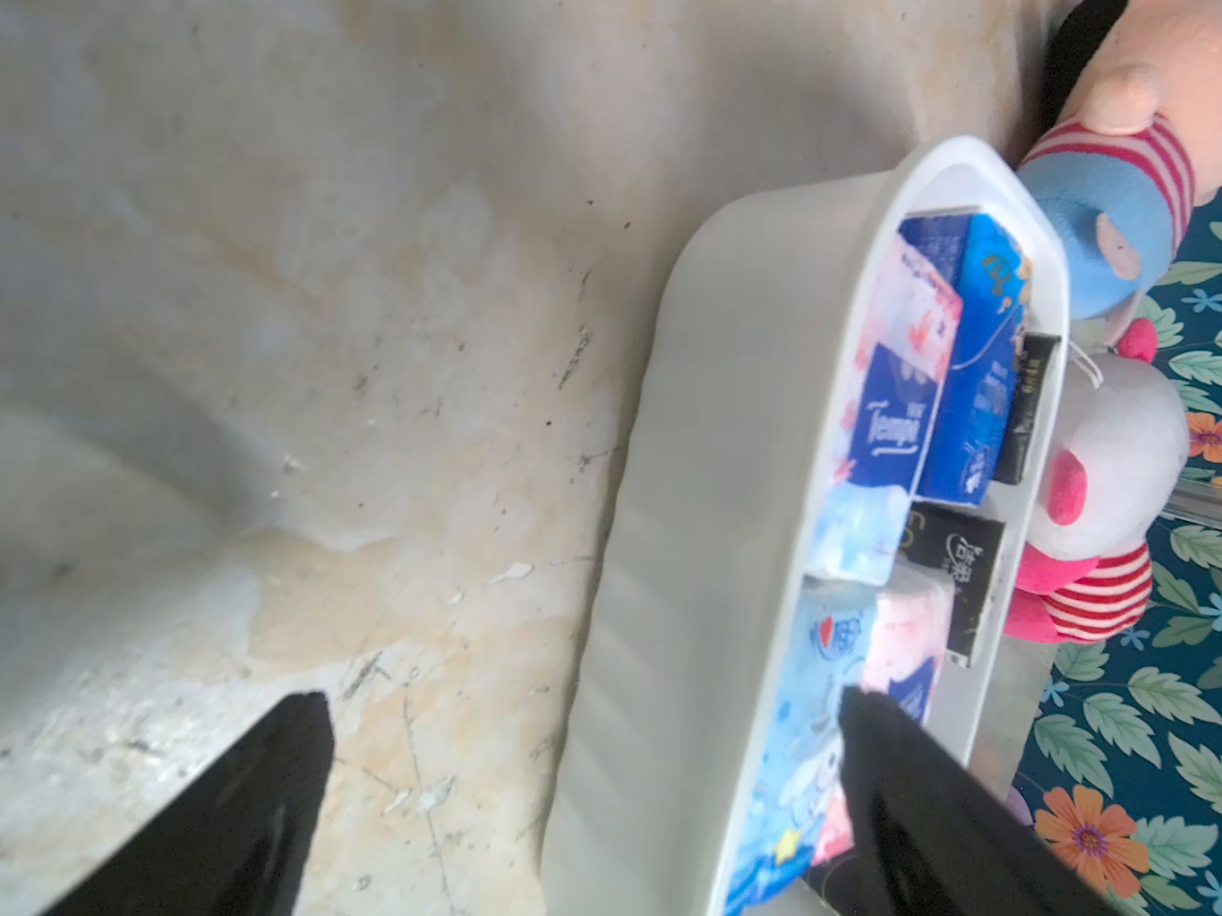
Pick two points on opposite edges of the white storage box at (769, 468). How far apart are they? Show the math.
True size: about 20.3 cm
Edge pixels: (542, 850), (966, 138)
Size in pixels = sqrt((966 - 542)^2 + (850 - 138)^2) = 829 px
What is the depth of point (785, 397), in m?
0.123
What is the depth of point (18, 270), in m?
0.088
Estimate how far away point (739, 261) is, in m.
0.145
